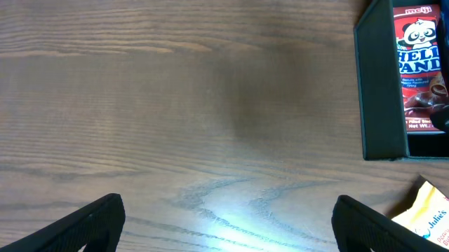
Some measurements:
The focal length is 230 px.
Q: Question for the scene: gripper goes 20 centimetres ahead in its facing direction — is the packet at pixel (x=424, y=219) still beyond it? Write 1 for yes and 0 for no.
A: 0
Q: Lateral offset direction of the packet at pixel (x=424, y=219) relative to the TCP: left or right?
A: right
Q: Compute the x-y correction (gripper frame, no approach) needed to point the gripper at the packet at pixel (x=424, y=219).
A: right: 21.8 centimetres, down: 12.9 centimetres
